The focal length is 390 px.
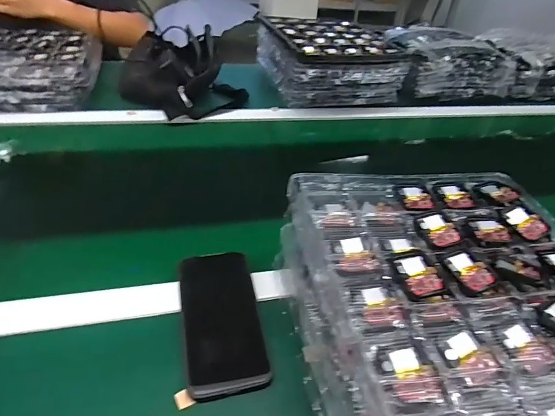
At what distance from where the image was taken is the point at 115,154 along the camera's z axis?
2.776 feet

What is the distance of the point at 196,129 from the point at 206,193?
0.146 meters

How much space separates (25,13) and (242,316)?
91.2 centimetres

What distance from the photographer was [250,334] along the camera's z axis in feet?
1.237

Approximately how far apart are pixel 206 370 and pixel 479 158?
38.04 inches

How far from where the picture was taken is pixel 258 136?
2.958 feet

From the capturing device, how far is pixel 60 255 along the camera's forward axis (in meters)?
0.507

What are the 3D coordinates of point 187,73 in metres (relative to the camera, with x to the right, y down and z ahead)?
(-0.185, -0.280, 0.814)

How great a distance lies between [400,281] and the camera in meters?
0.310

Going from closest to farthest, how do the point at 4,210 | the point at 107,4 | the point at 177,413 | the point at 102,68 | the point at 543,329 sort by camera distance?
1. the point at 543,329
2. the point at 177,413
3. the point at 4,210
4. the point at 102,68
5. the point at 107,4

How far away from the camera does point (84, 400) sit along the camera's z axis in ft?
1.130

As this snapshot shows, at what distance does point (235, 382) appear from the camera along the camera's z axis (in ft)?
1.162

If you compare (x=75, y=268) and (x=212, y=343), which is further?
(x=75, y=268)

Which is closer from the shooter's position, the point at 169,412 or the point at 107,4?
the point at 169,412

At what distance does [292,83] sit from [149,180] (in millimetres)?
375

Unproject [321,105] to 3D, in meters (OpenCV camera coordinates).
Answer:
(0.099, -0.227, 0.851)

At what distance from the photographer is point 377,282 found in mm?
316

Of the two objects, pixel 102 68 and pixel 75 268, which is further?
pixel 102 68

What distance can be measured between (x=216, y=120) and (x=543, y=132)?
1.004 m

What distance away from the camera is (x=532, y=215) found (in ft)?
1.270

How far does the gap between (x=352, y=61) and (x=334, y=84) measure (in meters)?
0.057

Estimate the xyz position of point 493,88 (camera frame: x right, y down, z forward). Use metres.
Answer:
(0.538, -0.297, 0.940)

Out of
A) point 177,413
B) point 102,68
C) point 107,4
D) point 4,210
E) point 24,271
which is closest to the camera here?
point 177,413
